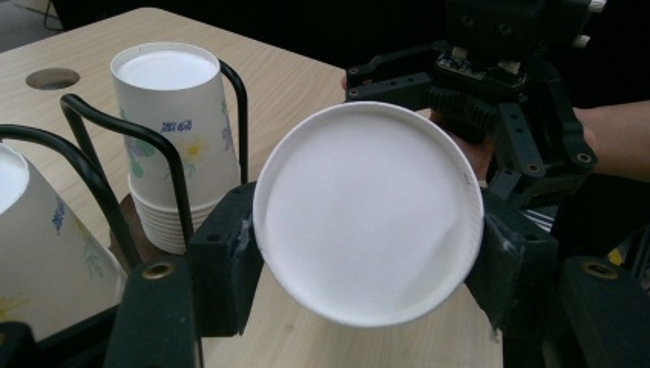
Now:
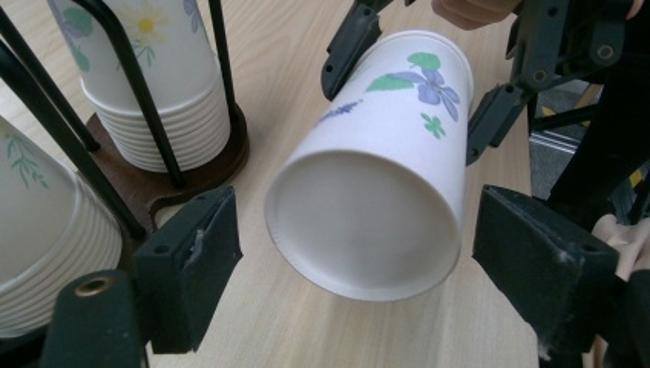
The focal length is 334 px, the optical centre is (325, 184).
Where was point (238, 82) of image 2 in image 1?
[250, 171]
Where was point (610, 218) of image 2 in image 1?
hidden
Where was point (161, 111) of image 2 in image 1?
[192, 209]
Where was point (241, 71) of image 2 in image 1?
[253, 162]
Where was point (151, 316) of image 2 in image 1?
on the gripper
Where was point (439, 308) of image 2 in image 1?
out of view
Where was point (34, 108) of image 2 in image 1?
[111, 220]
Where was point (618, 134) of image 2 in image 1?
[582, 229]
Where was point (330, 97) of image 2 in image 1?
hidden
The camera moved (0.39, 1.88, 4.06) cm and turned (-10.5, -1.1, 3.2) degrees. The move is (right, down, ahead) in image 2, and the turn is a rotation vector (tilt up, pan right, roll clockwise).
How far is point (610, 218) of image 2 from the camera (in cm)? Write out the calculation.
In image 1: hidden, so can't triangulate
Depth ~ 30.6 cm
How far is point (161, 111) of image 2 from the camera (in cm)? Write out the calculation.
In image 1: (192, 209)
Lens distortion: small
Without the rotation = (192, 209) rotated by (10.5, 1.1, -3.2) degrees = (199, 155)
Parallax in y = 155 - 111 = 44 px
Pixels from centre = 155 - 184 = -29 px
Depth = (focal length * move down - pixels from centre * move ahead) / parallax = (334 * 1.88 - (-29) * 4.06) / 44 = (627.92 - (-117.74)) / 44 = 745.66 / 44 = 16.9 cm
